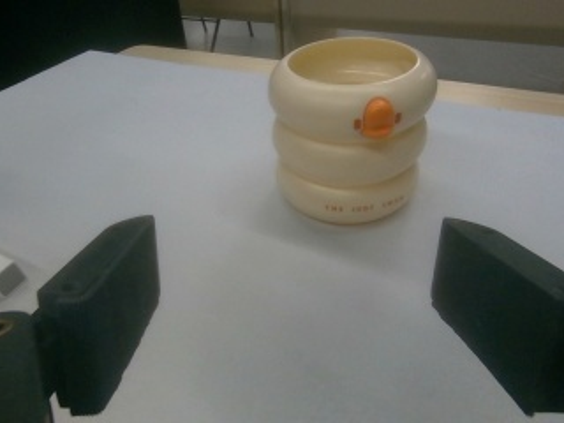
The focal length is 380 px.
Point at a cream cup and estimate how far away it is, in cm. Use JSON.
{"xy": [353, 85], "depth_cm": 21.1}
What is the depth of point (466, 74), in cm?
191.2
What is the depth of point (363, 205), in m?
0.257
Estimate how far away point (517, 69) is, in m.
1.723
